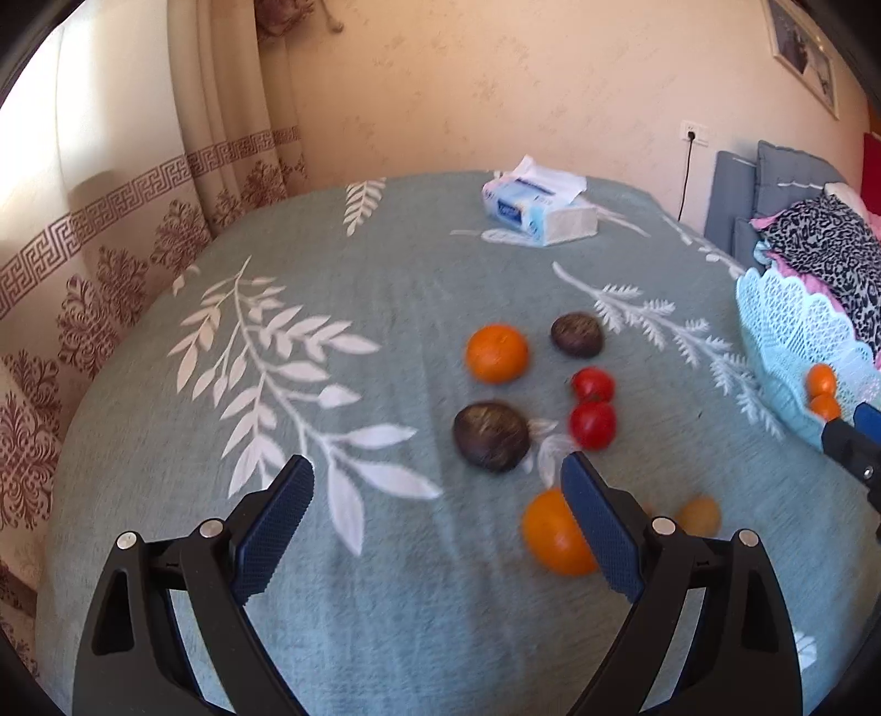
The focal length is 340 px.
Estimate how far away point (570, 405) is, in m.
0.20
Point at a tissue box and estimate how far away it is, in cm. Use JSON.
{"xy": [537, 200], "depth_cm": 34.2}
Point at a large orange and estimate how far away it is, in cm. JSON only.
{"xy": [496, 354], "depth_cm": 20.3}
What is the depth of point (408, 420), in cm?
20.3
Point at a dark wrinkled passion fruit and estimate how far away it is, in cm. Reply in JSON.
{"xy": [490, 433], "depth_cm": 16.8}
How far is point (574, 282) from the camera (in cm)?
29.8
